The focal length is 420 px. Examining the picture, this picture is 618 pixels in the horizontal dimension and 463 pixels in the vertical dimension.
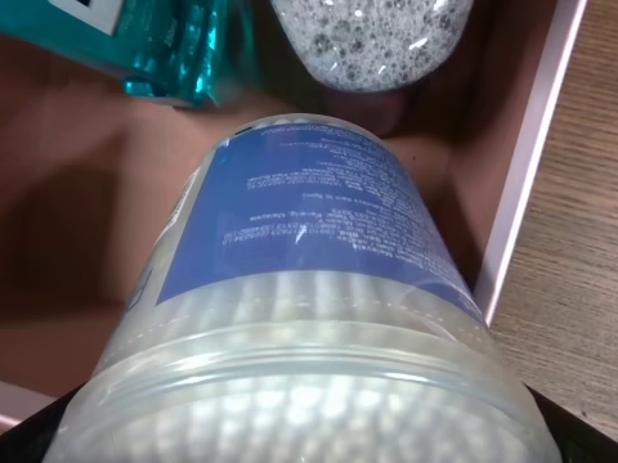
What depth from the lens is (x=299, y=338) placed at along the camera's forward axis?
0.050 m

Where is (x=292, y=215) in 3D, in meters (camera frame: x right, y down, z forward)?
(-0.003, -0.003, 0.070)

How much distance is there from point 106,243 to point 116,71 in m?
0.095

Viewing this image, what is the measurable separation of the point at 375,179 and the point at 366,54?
26 mm

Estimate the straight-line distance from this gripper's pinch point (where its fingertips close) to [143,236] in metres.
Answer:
0.138

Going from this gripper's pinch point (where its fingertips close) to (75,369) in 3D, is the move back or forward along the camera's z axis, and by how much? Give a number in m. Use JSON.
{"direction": "forward", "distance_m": 0.048}

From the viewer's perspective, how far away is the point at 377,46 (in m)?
0.085

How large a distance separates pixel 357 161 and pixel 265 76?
0.113 metres

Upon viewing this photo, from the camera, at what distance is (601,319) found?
0.181 metres

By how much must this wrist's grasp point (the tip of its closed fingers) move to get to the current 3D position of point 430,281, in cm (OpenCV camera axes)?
(1.9, -2.7, -2.9)

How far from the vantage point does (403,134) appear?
182 mm

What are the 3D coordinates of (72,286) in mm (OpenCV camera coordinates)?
(-119, 28, 210)

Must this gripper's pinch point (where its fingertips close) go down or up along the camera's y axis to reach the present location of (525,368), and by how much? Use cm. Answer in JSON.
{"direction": "down", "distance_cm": 2.8}

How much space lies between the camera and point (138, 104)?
0.195 metres

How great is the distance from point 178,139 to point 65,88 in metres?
0.061

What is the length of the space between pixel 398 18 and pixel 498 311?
147 millimetres

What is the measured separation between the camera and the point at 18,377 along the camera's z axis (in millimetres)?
131

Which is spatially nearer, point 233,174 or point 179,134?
point 233,174

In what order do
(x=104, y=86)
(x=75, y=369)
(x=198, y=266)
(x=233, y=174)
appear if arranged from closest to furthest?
(x=198, y=266), (x=233, y=174), (x=75, y=369), (x=104, y=86)

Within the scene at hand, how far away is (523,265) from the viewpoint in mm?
182

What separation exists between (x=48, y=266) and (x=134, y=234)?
0.166 ft

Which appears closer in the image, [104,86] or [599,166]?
[599,166]

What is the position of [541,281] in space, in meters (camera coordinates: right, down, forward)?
(0.102, 0.022, 0.182)

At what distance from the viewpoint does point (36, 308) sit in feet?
0.611

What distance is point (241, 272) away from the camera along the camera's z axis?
2.38 inches

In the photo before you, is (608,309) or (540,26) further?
(608,309)

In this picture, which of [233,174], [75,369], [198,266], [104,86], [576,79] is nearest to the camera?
[198,266]
